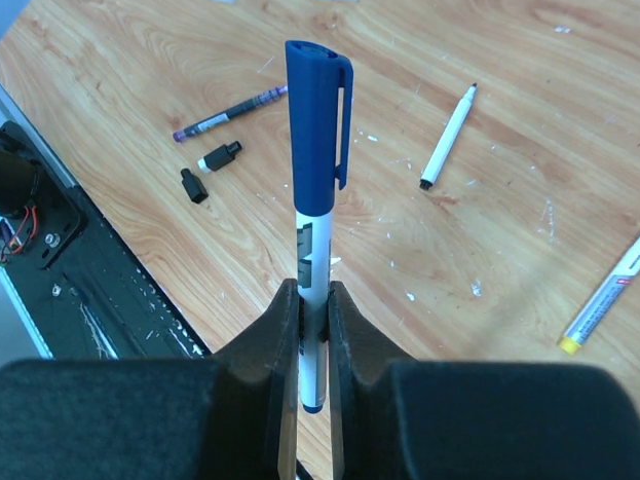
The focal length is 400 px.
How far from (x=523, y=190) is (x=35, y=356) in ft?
1.461

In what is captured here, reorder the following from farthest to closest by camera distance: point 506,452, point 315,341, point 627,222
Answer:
point 627,222, point 315,341, point 506,452

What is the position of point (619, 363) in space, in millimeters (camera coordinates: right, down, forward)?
(173, 71, 229)

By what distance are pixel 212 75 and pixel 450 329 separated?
31.3cm

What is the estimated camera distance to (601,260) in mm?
242

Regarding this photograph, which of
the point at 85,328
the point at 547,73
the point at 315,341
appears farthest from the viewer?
the point at 85,328

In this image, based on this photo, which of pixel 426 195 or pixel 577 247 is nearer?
pixel 577 247

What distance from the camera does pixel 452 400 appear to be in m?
0.032

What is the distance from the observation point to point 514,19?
0.964ft

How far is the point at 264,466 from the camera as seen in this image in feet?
0.173

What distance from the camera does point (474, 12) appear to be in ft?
1.003

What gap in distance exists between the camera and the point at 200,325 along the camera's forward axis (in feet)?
1.072

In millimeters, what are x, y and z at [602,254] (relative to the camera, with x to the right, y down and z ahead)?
(173, 9, 243)

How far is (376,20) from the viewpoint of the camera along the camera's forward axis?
1.096 feet

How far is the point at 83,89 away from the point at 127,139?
10.6cm

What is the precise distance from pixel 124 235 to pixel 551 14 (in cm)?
39.7

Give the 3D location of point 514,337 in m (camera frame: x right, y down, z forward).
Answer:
(0.122, 0.061, 0.250)

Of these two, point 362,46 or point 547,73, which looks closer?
point 547,73

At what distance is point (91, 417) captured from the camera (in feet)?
0.102

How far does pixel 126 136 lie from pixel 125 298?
16.7cm

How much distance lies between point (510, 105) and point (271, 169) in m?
0.188

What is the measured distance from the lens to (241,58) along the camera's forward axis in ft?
1.230

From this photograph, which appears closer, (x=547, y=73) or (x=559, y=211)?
(x=559, y=211)
